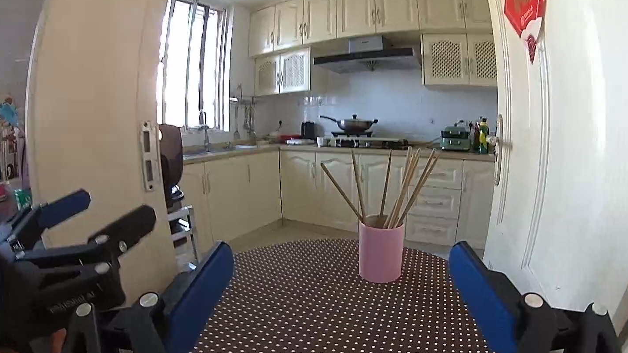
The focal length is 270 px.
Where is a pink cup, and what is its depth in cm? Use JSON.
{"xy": [379, 244], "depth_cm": 42.6}
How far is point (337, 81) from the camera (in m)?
2.557
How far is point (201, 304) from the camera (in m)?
0.079
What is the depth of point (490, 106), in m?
1.952
